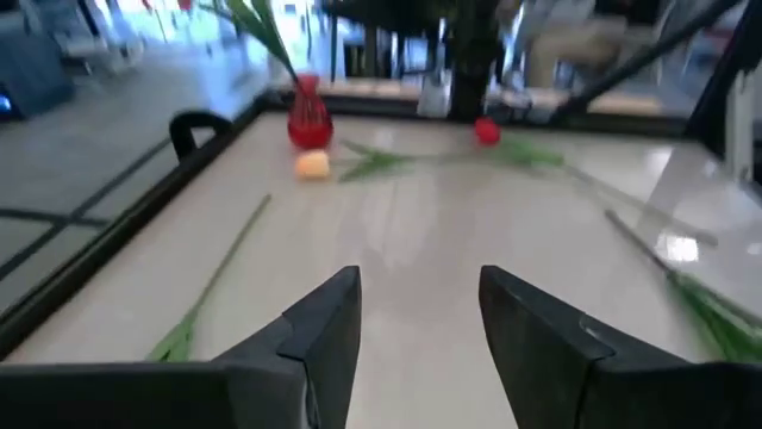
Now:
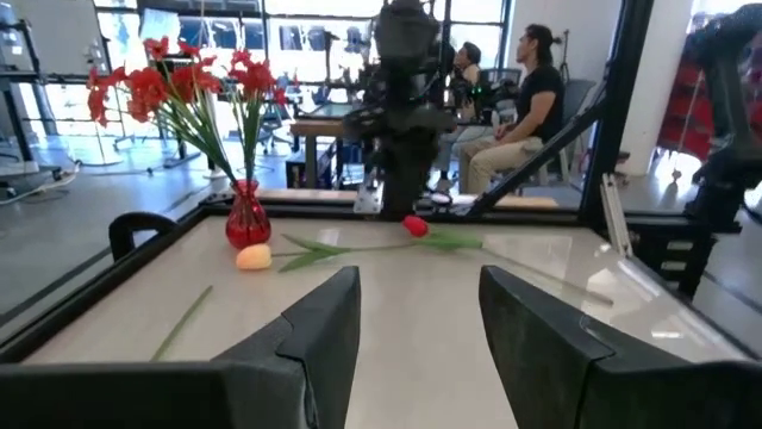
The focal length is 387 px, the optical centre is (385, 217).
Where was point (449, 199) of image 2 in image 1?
[528, 104]
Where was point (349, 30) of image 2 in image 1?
out of view
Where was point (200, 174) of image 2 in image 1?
[257, 53]
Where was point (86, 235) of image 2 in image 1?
[155, 116]
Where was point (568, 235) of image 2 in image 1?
[670, 150]
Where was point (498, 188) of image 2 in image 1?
[588, 91]
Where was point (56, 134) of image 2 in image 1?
[117, 8]
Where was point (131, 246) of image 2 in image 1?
[191, 143]
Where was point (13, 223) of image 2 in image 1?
[93, 101]
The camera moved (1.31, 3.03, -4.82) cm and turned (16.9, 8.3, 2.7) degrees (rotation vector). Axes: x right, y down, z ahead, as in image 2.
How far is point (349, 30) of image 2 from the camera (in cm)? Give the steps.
Match in image 1: out of view, so can't triangulate
Depth by eye ~ 400.0 cm
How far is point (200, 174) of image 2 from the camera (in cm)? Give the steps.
Match in image 1: (257, 53)
Lens distortion: small
Without the rotation = (257, 53) rotated by (-16.9, -8.3, -2.7) degrees = (198, 178)
Disparity in y = 178 - 174 = 4 px, too small to triangulate
Depth by eye ~ 403.9 cm
